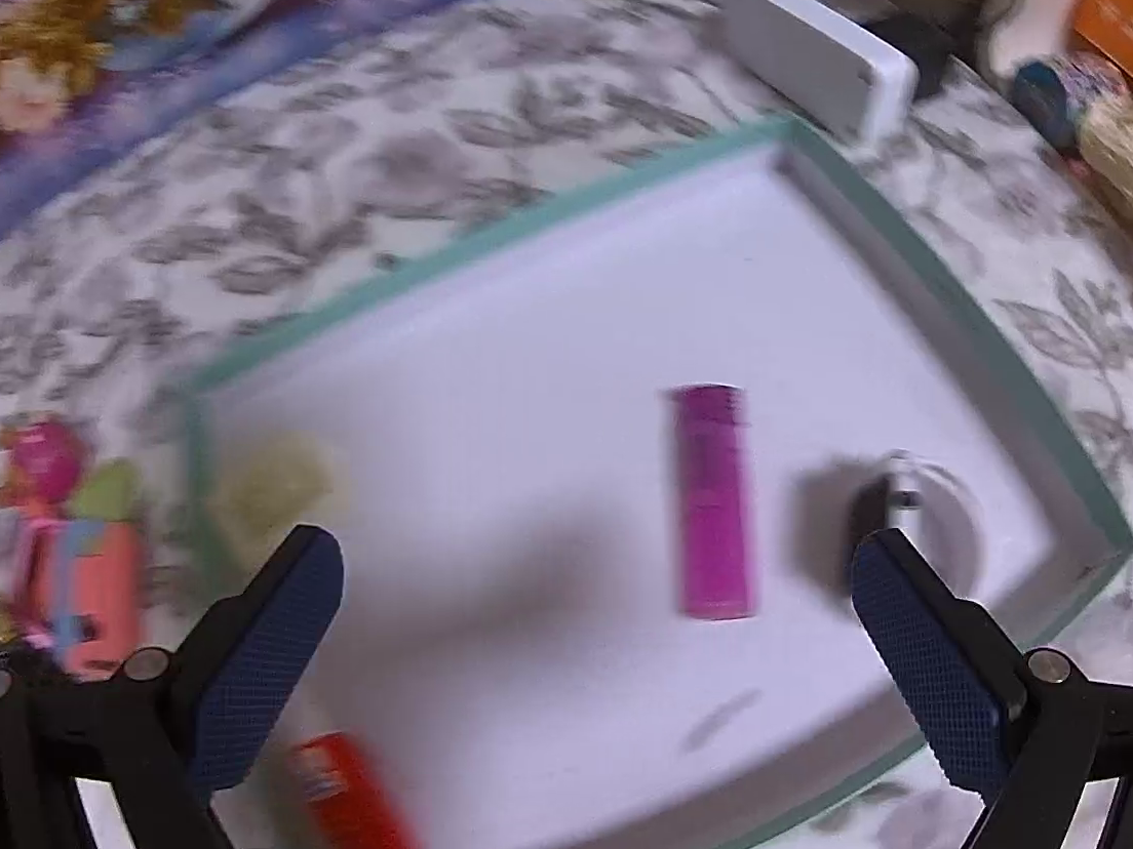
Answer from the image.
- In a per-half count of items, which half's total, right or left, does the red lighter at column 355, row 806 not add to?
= right
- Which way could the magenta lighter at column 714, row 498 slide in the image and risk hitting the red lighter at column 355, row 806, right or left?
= left
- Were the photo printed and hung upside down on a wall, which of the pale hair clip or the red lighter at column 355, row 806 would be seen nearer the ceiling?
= the red lighter
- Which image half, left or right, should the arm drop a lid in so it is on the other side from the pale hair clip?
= right
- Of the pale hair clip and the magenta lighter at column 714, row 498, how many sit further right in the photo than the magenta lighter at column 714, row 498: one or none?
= none
